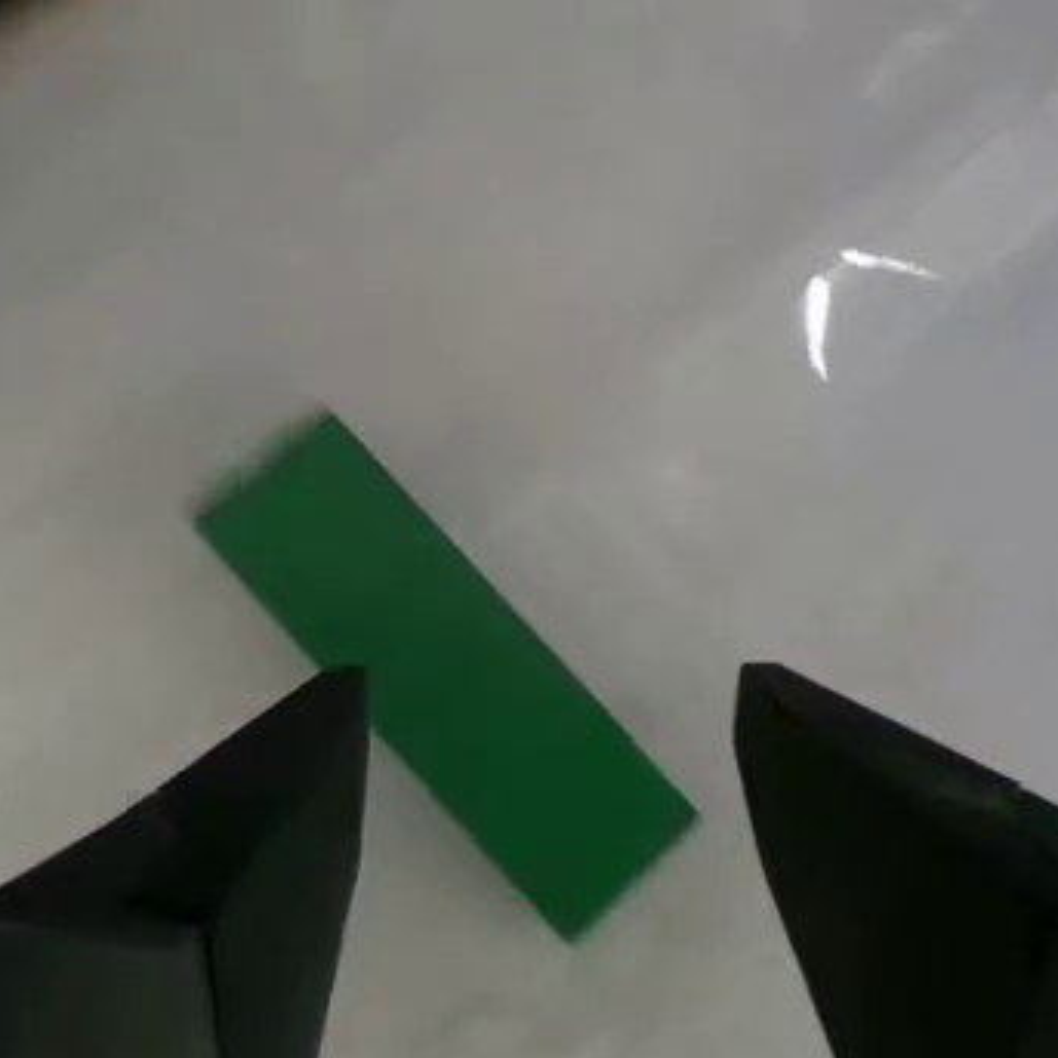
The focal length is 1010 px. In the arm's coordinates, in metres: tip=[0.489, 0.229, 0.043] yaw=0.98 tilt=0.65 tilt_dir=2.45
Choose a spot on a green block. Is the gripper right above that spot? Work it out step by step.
Green block: pixel (439, 717)
Going straight down, the gripper lands at: (550, 734)
Error right in the picture ≈ -0.014 m
Error up in the picture ≈ 0.003 m
Picture right, in the arm's axes = (cos(yaw), sin(yaw)) = (cos(0.98), sin(0.98)) = (0.557, 0.830)
Picture up, in the arm's axes = (-sin(yaw), cos(yaw)) = (-0.830, 0.557)
Move = error right * picture right + error up * picture up = -0.014 * (0.557, 0.830) + 0.003 * (-0.830, 0.557) = (-0.010, -0.010) m
Target = tip + move = (0.489, 0.229) + (-0.010, -0.010) = (0.479, 0.219) m
Distance to move = sqrt((-0.010)^2 + (-0.010)^2) = 0.014 m
Lined up (within 0.02 m)? 0.014 < 0.02, so yes
